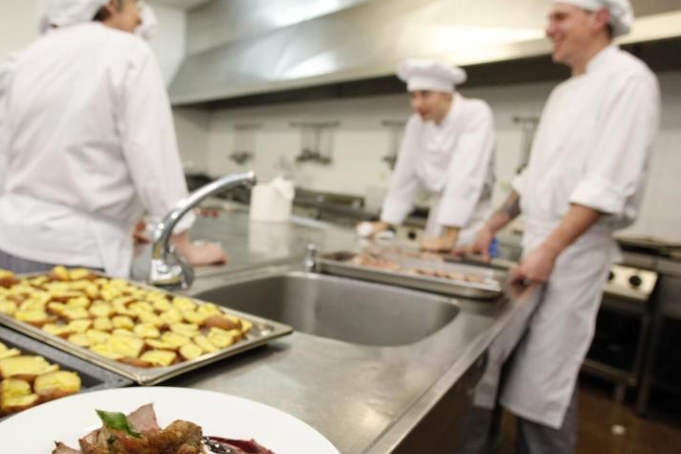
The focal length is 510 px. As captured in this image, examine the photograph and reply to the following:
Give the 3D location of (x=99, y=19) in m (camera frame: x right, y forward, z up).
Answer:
(-0.76, 1.57, 0.65)

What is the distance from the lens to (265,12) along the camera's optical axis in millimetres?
5945

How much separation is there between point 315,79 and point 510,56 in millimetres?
1888

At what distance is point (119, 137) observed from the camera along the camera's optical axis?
56.4 inches

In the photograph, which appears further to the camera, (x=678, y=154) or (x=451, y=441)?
(x=678, y=154)

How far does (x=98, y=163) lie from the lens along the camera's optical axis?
4.66 ft

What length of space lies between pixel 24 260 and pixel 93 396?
1.14 m

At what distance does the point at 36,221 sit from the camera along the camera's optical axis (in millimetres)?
1411

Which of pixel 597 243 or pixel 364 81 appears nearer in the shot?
pixel 597 243

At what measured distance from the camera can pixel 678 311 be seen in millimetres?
2991

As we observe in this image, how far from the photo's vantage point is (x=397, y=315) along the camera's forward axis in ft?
4.98

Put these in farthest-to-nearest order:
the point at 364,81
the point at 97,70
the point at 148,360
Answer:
the point at 364,81 → the point at 97,70 → the point at 148,360

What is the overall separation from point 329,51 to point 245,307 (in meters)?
3.75

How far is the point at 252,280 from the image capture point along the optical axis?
146 cm

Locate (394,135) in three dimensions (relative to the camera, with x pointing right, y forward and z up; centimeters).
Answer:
(50, 506, 87)

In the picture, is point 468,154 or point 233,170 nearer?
point 468,154

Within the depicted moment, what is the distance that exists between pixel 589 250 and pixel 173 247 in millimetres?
1447

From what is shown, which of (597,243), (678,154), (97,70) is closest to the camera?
(97,70)

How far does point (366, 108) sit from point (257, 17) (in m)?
1.94

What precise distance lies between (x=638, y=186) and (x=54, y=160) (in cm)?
183

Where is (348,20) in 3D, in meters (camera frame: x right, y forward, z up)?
(0.05, 4.75, 1.85)

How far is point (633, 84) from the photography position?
179 centimetres

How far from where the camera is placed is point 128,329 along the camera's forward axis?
85cm
